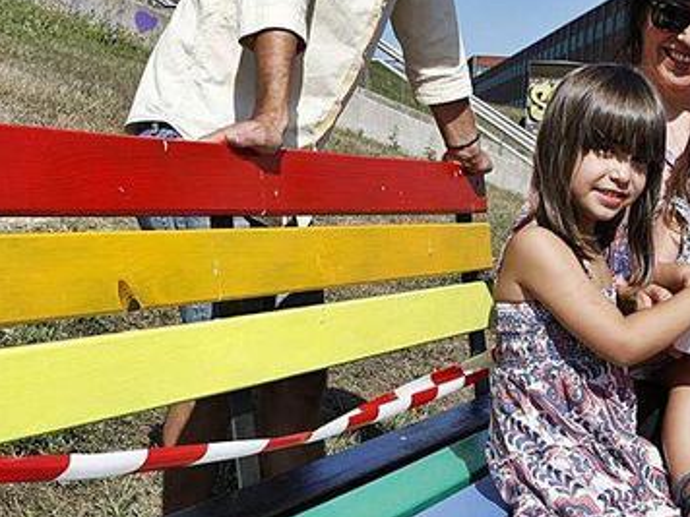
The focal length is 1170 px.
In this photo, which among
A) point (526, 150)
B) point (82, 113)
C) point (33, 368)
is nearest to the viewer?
point (33, 368)

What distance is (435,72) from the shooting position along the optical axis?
3.40 metres

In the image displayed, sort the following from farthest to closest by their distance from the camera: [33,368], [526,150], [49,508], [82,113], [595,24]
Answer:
[595,24] > [526,150] > [82,113] > [49,508] > [33,368]

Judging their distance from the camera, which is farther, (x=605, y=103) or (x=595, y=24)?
(x=595, y=24)

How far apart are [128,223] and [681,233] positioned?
4.11 metres

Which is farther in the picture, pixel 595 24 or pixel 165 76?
pixel 595 24

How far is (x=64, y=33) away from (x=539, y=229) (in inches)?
556

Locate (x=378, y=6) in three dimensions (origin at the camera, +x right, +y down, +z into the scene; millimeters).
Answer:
(82, -614, 2860)

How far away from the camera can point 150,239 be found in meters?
2.13

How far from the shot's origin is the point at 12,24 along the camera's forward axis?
14215 mm

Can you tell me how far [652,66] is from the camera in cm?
303

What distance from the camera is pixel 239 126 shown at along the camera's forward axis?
2389mm

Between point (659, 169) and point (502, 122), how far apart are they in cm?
2194

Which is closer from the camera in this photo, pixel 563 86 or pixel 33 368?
pixel 33 368

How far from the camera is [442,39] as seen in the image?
11.1 feet

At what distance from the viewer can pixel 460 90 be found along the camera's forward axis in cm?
344

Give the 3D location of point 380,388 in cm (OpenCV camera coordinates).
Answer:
(15, 55, 490)

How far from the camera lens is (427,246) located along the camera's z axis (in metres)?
3.28

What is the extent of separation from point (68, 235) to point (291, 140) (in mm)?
1054

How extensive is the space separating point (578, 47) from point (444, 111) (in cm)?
6979

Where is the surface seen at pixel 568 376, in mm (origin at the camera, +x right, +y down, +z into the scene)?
(459, 243, 2400)

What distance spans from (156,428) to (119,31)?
15181mm

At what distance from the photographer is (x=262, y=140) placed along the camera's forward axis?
2.41 m
